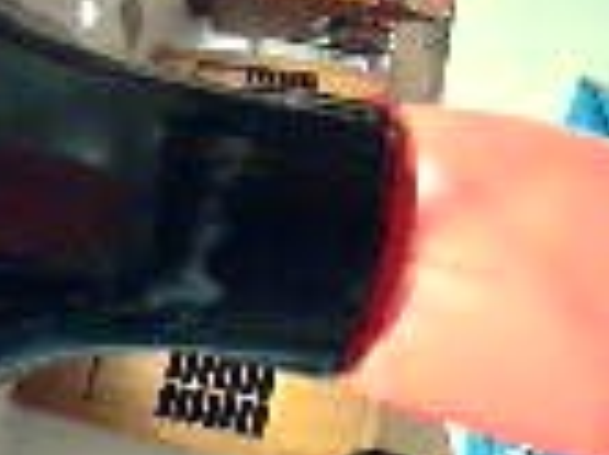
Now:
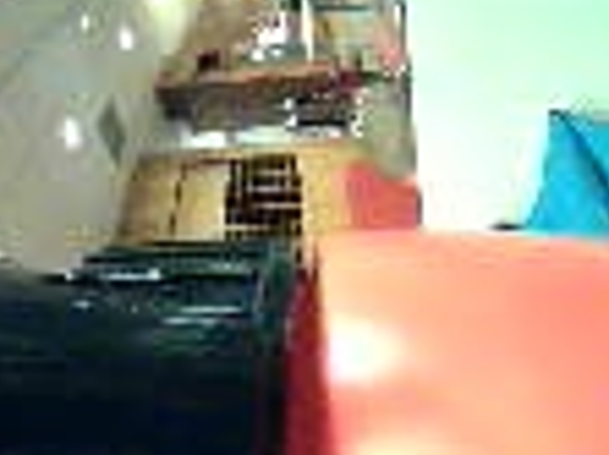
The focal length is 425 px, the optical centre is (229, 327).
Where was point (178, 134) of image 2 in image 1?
[199, 32]
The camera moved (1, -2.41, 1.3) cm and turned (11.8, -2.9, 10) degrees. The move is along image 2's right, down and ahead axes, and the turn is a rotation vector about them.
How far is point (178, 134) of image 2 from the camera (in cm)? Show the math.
Same point in image 1: (199, 32)
Lens distortion: too large to triangulate
Depth by eye ≈ 599.8 cm
